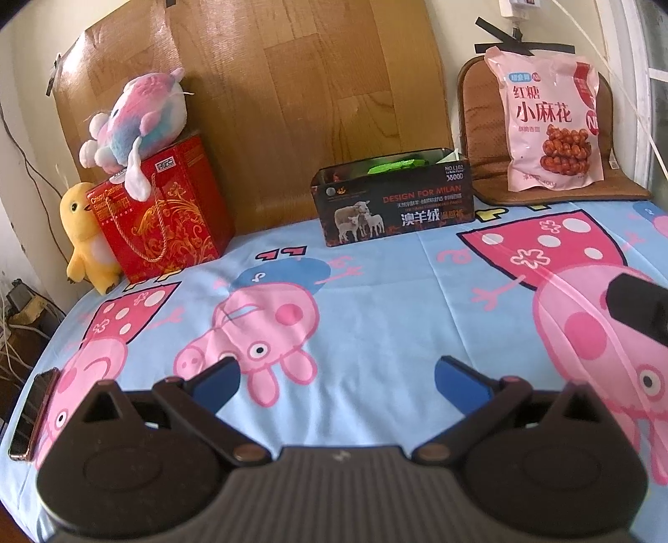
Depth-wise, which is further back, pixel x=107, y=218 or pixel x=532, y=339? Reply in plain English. Of pixel x=107, y=218 and pixel x=532, y=339, the one farther from the camera is pixel x=107, y=218.
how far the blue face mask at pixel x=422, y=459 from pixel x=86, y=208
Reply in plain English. I can't see the blue face mask here.
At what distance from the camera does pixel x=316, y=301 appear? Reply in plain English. Pixel x=316, y=301 is at a depth of 31.4 cm.
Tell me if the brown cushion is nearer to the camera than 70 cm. Yes.
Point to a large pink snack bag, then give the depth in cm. x=550, y=125, 34.1 cm
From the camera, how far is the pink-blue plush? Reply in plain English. The pink-blue plush is at a depth of 31.3 cm.
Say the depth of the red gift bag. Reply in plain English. The range from the camera to the red gift bag is 42.1 cm.
